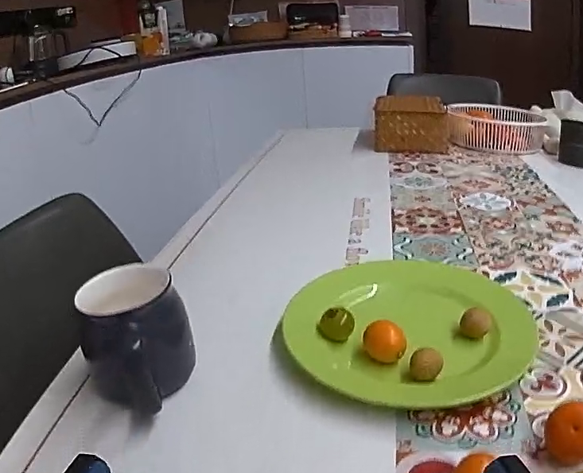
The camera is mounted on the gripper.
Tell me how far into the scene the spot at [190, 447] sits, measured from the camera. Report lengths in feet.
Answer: 1.0 feet
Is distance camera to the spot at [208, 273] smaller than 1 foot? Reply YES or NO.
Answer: NO
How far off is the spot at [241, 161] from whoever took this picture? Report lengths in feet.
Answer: 7.3 feet
